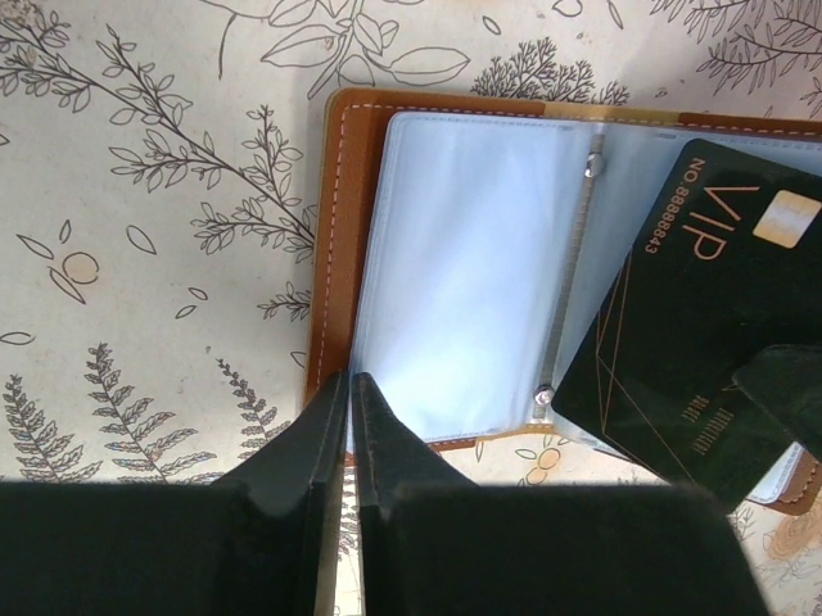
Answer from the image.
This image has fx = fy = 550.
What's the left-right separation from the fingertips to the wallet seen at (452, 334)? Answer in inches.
Something like 1.1 in to the right.
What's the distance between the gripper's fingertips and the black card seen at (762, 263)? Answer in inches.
I estimate 4.1 in.
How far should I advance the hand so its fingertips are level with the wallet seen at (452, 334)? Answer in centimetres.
Roughly 1.3 cm ahead of the tips.
